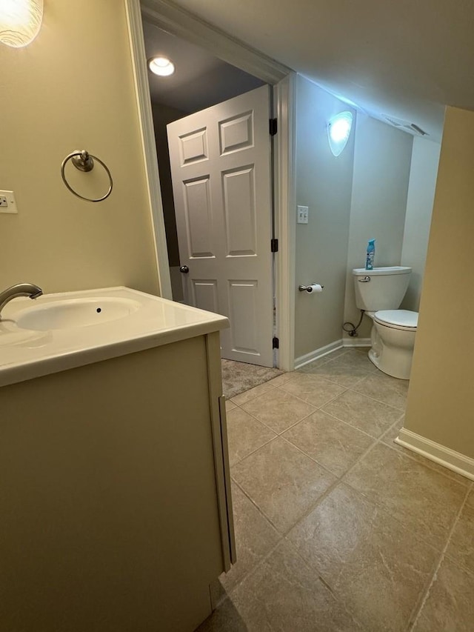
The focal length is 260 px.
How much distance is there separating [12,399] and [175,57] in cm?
242

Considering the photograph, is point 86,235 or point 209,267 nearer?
point 86,235

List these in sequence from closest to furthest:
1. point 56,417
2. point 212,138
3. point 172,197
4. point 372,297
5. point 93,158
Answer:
point 56,417 < point 93,158 < point 212,138 < point 372,297 < point 172,197

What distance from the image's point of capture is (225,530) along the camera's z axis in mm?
658

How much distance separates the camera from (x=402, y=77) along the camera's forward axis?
950 millimetres

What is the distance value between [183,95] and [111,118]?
178 centimetres

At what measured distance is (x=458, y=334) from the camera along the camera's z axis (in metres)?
1.04

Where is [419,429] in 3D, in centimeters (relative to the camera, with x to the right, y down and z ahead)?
(85, 53, 121)

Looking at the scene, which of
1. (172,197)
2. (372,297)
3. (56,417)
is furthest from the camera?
(172,197)

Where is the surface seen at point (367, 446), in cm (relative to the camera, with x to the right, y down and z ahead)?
(64, 64, 126)

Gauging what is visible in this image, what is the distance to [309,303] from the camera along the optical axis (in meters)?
2.06

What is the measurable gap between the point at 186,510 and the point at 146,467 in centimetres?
17

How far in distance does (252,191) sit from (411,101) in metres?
0.93

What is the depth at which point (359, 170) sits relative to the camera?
6.92 feet

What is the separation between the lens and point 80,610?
469 millimetres

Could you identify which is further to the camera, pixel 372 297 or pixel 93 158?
pixel 372 297

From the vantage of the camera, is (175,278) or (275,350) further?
(175,278)

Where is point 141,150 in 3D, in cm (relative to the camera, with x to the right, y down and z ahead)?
(-42, -73, 114)

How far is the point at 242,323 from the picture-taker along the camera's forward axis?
211 centimetres

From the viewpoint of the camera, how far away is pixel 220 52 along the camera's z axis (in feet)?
4.35

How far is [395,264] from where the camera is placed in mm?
2428

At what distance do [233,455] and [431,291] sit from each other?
3.74 ft

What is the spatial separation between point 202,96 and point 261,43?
4.33 feet
